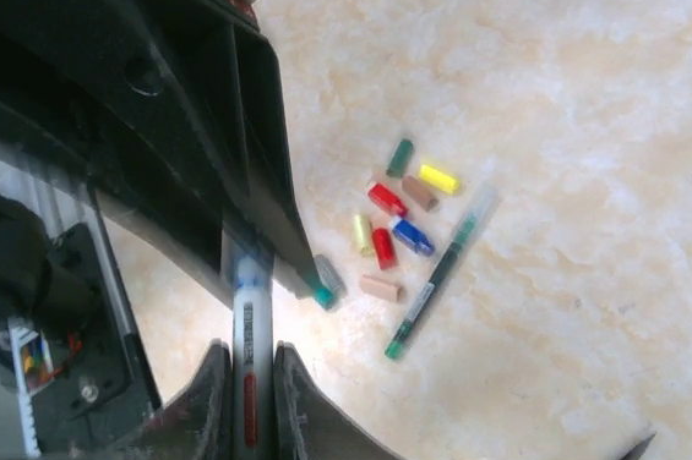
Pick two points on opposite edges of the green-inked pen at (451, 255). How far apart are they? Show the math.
Real size ≈ 14.4 cm
Opposite edges: (390, 357), (493, 188)
Size in the image = √((493 - 390)² + (357 - 188)²) = 198 px
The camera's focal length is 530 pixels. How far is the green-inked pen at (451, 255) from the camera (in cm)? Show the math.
Distance = focal length · real size / size in the image = 530 · 14.4 / 198 = 38.5 cm
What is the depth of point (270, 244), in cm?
15.5
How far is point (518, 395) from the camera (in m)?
0.323
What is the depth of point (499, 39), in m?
0.429
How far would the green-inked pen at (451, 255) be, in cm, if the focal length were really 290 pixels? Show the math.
Distance = focal length · real size / size in the image = 290 · 14.4 / 198 = 21.1 cm
